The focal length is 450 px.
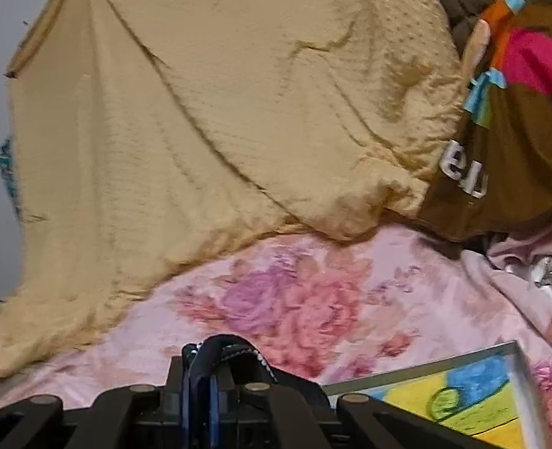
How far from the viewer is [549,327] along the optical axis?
403 mm

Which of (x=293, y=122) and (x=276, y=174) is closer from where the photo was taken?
(x=276, y=174)

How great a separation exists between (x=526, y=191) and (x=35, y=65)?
1353mm

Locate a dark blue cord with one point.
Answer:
[228, 350]

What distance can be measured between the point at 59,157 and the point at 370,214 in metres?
0.884

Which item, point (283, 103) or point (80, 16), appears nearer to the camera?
point (283, 103)

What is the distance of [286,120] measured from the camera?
0.993m

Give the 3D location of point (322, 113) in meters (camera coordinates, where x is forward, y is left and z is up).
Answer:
(0.988, -0.108, 0.246)

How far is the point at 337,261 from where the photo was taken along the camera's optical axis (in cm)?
74.8

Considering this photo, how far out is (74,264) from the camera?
101.2 cm

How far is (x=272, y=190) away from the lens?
0.863m

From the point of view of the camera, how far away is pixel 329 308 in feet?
2.246

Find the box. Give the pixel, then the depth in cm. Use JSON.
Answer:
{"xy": [460, 396], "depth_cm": 40.7}

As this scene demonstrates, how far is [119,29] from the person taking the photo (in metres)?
1.127

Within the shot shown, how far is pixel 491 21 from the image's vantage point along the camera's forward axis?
0.636 m

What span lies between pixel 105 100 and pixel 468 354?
3.252 ft

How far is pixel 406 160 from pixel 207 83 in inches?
20.80

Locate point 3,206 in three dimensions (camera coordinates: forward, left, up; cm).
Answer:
(132.4, 90.3, 7.3)

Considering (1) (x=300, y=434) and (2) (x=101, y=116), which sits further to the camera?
(2) (x=101, y=116)
